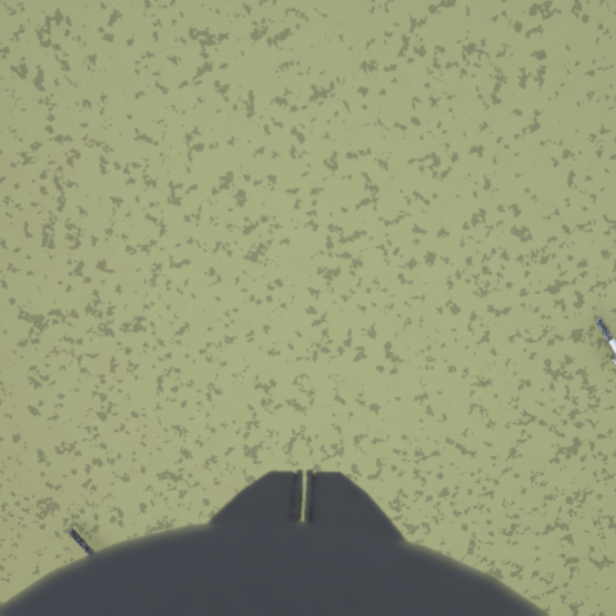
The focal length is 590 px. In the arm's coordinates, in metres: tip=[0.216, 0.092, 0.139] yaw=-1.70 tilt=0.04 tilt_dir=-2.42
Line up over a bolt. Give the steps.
Bolt: at (80, 541)
Where the gripper would land: (306, 357)
Error right in the picture ≈ -0.096 m
Error up in the picture ≈ -0.078 m
Picture right, in the arm's axes = (cos(yaw), sin(yaw)) = (cos(-1.70), sin(-1.70)) = (-0.129, -0.992)
Picture up, in the arm's axes = (-sin(yaw), cos(yaw)) = (0.992, -0.129)
Move = error right × picture right + error up × picture up = -0.096 × (-0.129, -0.992) + (-0.078) × (0.992, -0.129) = (-0.065, 0.105) m
New position = tip + move = (0.216, 0.092) + (-0.065, 0.105) = (0.151, 0.197) m
Length of the move = √((-0.065)² + 0.105²) = 0.123 m
Lined up before the move (within 0.02 m)? 0.123 ≥ 0.02, so no
